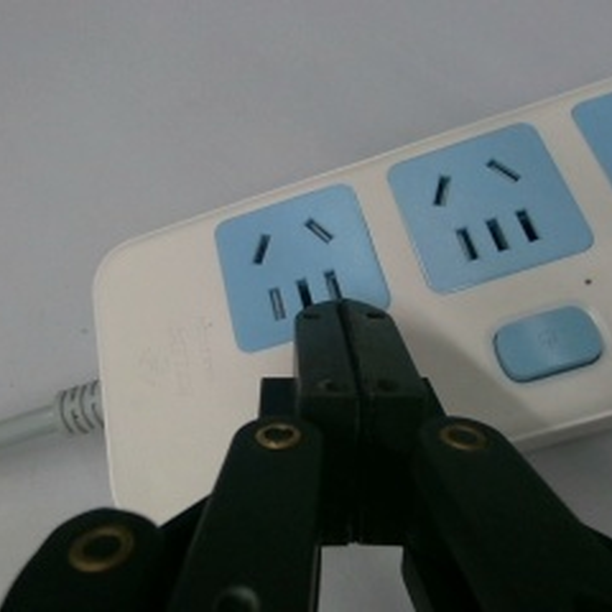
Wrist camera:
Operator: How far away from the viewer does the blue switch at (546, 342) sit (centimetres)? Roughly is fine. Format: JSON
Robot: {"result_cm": 10}
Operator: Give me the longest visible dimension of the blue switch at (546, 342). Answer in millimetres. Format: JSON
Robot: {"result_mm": 18}
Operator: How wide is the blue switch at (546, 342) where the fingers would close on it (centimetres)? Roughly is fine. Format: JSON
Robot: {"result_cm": 1}
